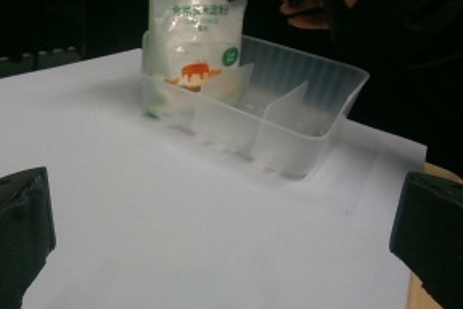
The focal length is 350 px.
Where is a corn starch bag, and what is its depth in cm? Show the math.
Position in the image: (195, 20)
Edge pixels: (150, 31), (240, 36)
Span in pixels = √((240 - 150)² + (36 - 31)²) = 90 px
True span ≈ 10.8 cm
Depth = focal length × true span / span in pixels = 350 × 10.8 / 90 = 42.0 cm
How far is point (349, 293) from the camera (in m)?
0.24
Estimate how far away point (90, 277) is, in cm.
22.1
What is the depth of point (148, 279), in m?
0.23
